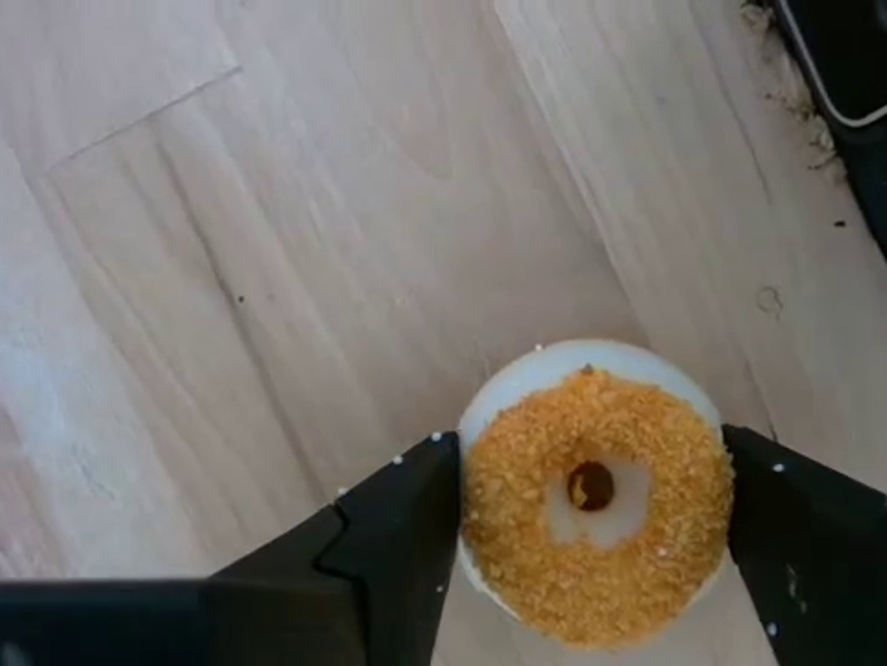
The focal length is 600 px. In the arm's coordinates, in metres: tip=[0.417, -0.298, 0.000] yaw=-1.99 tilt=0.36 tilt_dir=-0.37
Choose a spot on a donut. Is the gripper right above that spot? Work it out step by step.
Donut: at (599, 504)
Where the gripper would land: (583, 443)
Gap right in the image: about 0.002 m
Gap up in the image: about -0.006 m
Image right, in the arm's axes = (cos(yaw), sin(yaw)) = (cos(-1.99), sin(-1.99)) = (-0.407, -0.913)
Image up, in the arm's axes = (-sin(yaw), cos(yaw)) = (0.913, -0.407)
Move = gap right * image right + gap up * image up = 0.002 * (-0.407, -0.913) + (-0.006) * (0.913, -0.407) = (-0.006, 0.001) m
Target = tip + move = (0.417, -0.298) + (-0.006, 0.001) = (0.411, -0.297) m
Length of the move = sqrt((-0.006)^2 + 0.001^2) = 0.006 m
Lined up (within 0.02 m)? 0.006 < 0.02, so yes
